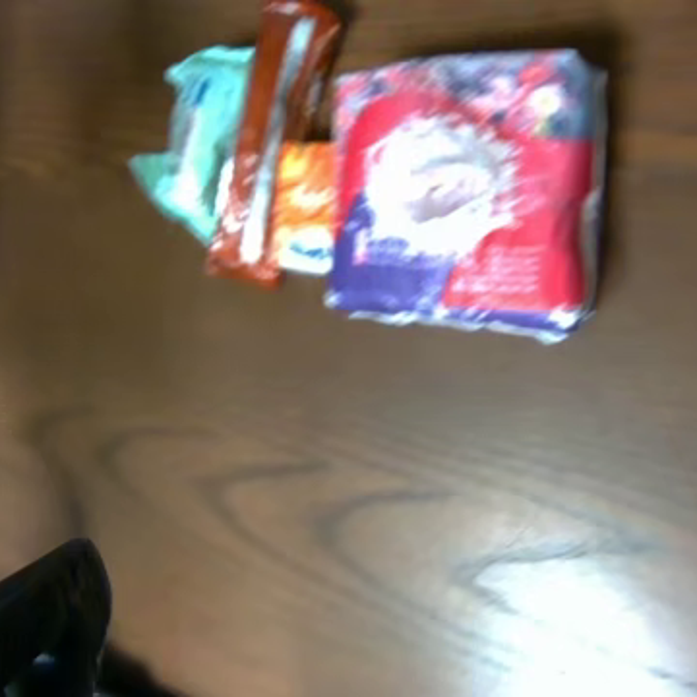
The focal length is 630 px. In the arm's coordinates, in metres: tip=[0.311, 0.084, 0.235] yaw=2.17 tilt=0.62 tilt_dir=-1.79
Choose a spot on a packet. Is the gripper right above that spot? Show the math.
Packet: pixel (469, 128)
Where the gripper would land: (621, 421)
Gap right in the picture ~ -0.055 m
Gap up in the picture ~ 0.133 m
Picture right, in the arm's axes = (cos(yaw), sin(yaw)) = (cos(2.17), sin(2.17)) = (-0.564, 0.826)
Picture up, in the arm's axes = (-sin(yaw), cos(yaw)) = (-0.826, -0.564)
Move = gap right * picture right + gap up * picture up = -0.055 * (-0.564, 0.826) + 0.133 * (-0.826, -0.564) = (-0.079, -0.120) m
Goal = tip + move = (0.311, 0.084) + (-0.079, -0.120) = (0.232, -0.036) m
Length of the move = sqrt((-0.079)**2 + (-0.120)**2) = 0.144 m
Lined up (within 0.02 m)? 0.144 >= 0.02, so no
